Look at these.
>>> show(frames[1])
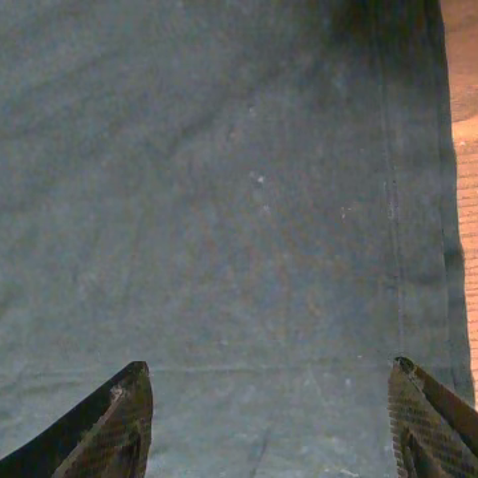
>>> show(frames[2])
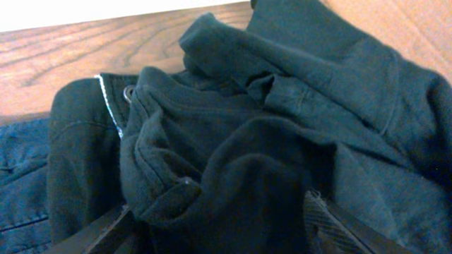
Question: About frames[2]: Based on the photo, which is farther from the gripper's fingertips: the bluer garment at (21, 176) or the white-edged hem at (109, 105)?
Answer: The bluer garment.

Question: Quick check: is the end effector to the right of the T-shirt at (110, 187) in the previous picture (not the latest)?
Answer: Yes.

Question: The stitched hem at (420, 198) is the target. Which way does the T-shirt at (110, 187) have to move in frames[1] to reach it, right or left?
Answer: Right.

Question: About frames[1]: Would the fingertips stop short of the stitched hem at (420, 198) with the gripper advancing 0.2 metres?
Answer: No.

